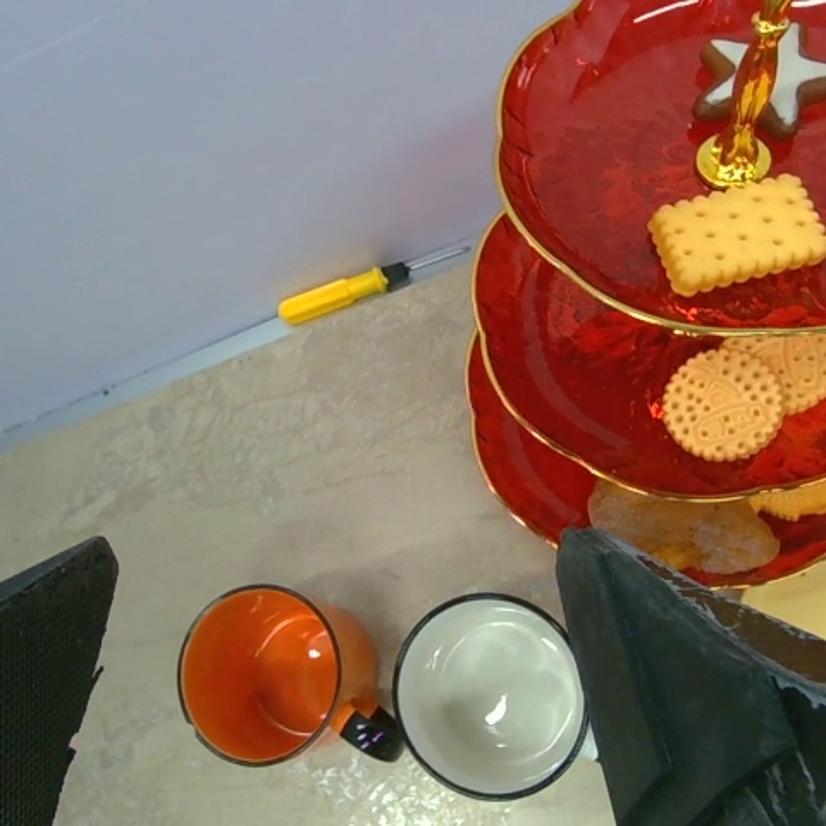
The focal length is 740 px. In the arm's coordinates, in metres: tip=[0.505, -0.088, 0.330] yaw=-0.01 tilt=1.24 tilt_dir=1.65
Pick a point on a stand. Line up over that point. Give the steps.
Stand: pixel (610, 370)
Where the gripper would land: (488, 653)
Gap right in the image ≈ 0.067 m
Gap up in the image ≈ 0.116 m
Image right, in the arm's axes = (cos(yaw), sin(yaw)) = (cos(-0.01), sin(-0.01)) = (1.000, -0.010)
Image up, in the arm's axes = (-sin(yaw), cos(yaw)) = (0.010, 1.000)
Move = gap right * image right + gap up * image up = 0.067 * (1.000, -0.010) + 0.116 * (0.010, 1.000) = (0.068, 0.115) m
Target = tip + move = (0.505, -0.088) + (0.068, 0.115) = (0.573, 0.027) m
Length of the move = sqrt(0.068^2 + 0.115^2) = 0.134 m
Lined up before moving (within 0.02 m)? 0.134 >= 0.02, so no
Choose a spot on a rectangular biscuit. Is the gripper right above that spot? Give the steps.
Rectangular biscuit: pixel (740, 233)
Where the gripper would land: (488, 653)
Gap right in the image ≈ 0.103 m
Gap up in the image ≈ 0.106 m
Image right, in the arm's axes = (cos(yaw), sin(yaw)) = (cos(-0.01), sin(-0.01)) = (1.000, -0.010)
Image up, in the arm's axes = (-sin(yaw), cos(yaw)) = (0.010, 1.000)
Move = gap right * image right + gap up * image up = 0.103 * (1.000, -0.010) + 0.106 * (0.010, 1.000) = (0.104, 0.105) m
Target = tip + move = (0.505, -0.088) + (0.104, 0.105) = (0.609, 0.017) m
Length of the move = sqrt(0.104^2 + 0.105^2) = 0.148 m
Lined up (within 0.02 m)? 0.148 >= 0.02, so no
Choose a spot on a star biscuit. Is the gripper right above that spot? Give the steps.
Star biscuit: pixel (802, 69)
Where the gripper would land: (488, 653)
Gap right in the image ≈ 0.133 m
Gap up in the image ≈ 0.167 m
Image right, in the arm's axes = (cos(yaw), sin(yaw)) = (cos(-0.01), sin(-0.01)) = (1.000, -0.010)
Image up, in the arm's axes = (-sin(yaw), cos(yaw)) = (0.010, 1.000)
Move = gap right * image right + gap up * image up = 0.133 * (1.000, -0.010) + 0.167 * (0.010, 1.000) = (0.135, 0.166) m
Target = tip + move = (0.505, -0.088) + (0.135, 0.166) = (0.640, 0.078) m
Length of the move = sqrt(0.135^2 + 0.166^2) = 0.214 m
Lined up (within 0.02 m)? 0.214 >= 0.02, so no
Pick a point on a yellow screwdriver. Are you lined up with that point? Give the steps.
Yellow screwdriver: pixel (336, 296)
Where the gripper would land: (488, 653)
Gap right in the image ≈ -0.106 m
Gap up in the image ≈ 0.255 m
Image right, in the arm's axes = (cos(yaw), sin(yaw)) = (cos(-0.01), sin(-0.01)) = (1.000, -0.010)
Image up, in the arm's axes = (-sin(yaw), cos(yaw)) = (0.010, 1.000)
Move = gap right * image right + gap up * image up = -0.106 * (1.000, -0.010) + 0.255 * (0.010, 1.000) = (-0.103, 0.256) m
Target = tip + move = (0.505, -0.088) + (-0.103, 0.256) = (0.402, 0.168) m
Length of the move = sqrt((-0.103)^2 + 0.256^2) = 0.276 m
Lined up (within 0.02 m)? 0.276 >= 0.02, so no
